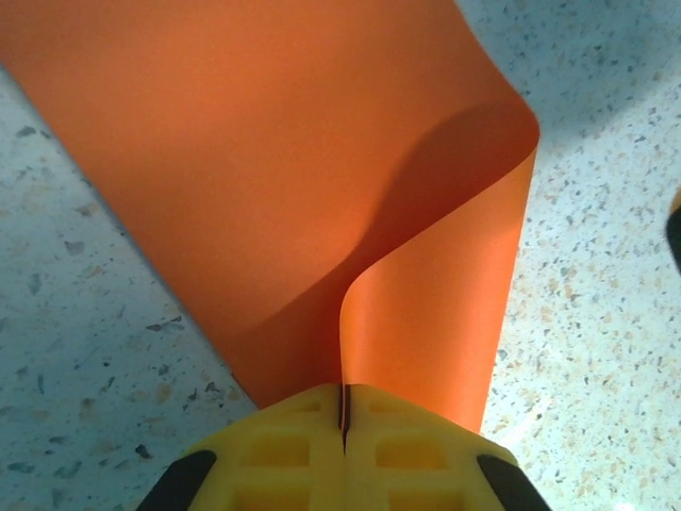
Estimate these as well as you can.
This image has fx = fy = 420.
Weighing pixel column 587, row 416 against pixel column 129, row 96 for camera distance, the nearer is pixel column 129, row 96.
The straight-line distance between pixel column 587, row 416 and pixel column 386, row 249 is 3.8 inches.
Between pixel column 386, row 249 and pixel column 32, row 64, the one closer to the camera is pixel column 32, row 64.
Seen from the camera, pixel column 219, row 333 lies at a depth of 3.4 inches.
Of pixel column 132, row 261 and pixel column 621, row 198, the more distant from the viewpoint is pixel column 621, row 198.
